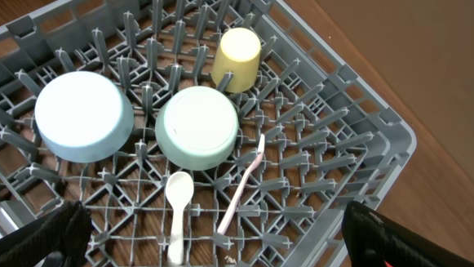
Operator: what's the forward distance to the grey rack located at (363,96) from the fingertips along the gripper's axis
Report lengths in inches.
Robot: 13.1 inches.
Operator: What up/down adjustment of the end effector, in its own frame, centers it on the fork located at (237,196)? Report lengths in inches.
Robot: Move the gripper 7.5 inches down.
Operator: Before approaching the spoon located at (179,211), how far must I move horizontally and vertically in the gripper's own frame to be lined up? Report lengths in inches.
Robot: Go 2.0 inches left and 7.7 inches down.
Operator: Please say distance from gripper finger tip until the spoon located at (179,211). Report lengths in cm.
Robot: About 28.3 centimeters.
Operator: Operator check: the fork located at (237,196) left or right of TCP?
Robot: Right for the fork located at (237,196).
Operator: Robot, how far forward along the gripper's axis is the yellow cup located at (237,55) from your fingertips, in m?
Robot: I'd say 0.301 meters.
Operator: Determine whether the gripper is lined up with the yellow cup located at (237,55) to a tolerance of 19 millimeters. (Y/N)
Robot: N
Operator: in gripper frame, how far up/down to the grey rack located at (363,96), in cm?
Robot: It's 8.1 centimeters down.
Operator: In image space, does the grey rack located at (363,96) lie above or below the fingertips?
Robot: The grey rack located at (363,96) appears above the fingertips in the photo.
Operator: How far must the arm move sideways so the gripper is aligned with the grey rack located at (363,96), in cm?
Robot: It comes to 23.8 centimeters right.
